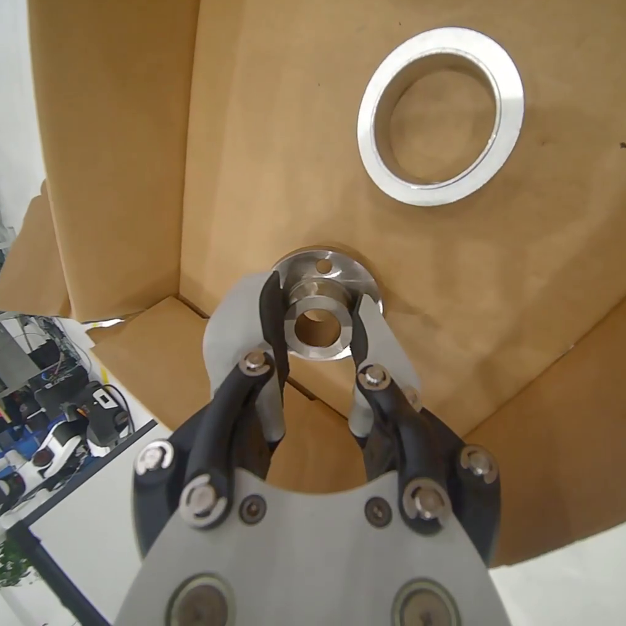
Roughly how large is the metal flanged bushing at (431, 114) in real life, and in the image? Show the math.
Real span ≈ 4.9 cm
Edge pixels: (365, 92), (515, 142)
Span in the image = √((515 − 365)² + (142 − 92)²) = 158 px
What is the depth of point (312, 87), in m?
0.11
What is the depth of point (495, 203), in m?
0.10
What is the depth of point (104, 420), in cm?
259.4
